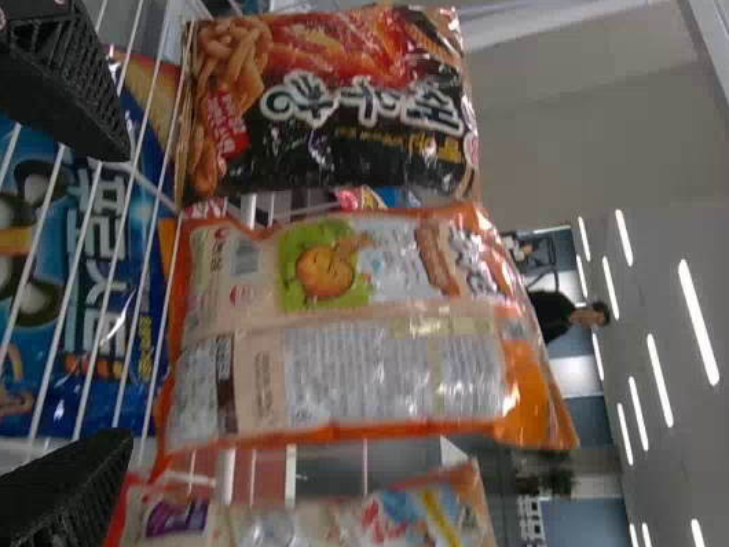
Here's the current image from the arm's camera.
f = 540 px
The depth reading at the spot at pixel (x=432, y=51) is 39.3cm.
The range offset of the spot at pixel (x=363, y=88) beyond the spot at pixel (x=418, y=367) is 8.7cm.
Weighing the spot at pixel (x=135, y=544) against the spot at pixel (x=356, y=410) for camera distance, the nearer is the spot at pixel (x=135, y=544).
